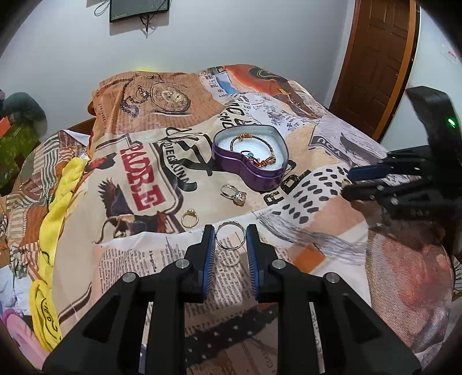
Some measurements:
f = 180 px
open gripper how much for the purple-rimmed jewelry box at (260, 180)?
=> Somewhere near 9.7 centimetres.
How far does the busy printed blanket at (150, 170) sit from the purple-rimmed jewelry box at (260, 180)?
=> Estimated: 14.0 centimetres.
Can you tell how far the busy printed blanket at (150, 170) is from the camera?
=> Close to 21.2 centimetres.
